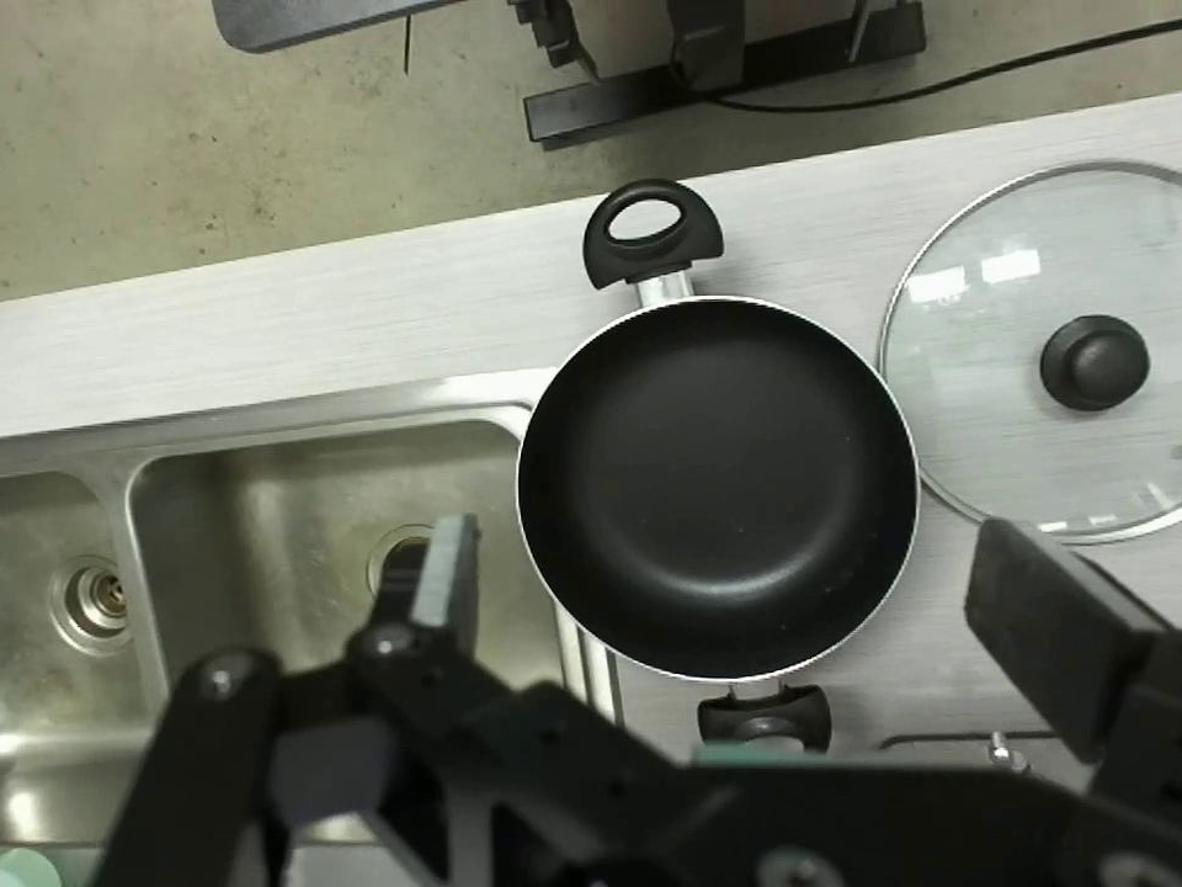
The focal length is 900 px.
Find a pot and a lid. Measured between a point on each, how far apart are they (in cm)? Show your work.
Pot: at (723, 468), depth ≈ 66.8 cm
Lid: at (1004, 433), depth ≈ 62.0 cm
Offset across the image ≈ 18.5 cm
Depth offset = 66.8 - 62.0 = 4.8 cm
Distance = sqrt(offset across the image^2 + depth offset^2) = sqrt(18.5^2 + 4.8^2) = 19.1 cm
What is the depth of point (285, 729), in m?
0.103
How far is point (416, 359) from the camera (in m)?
0.697
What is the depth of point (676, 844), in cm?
7.6
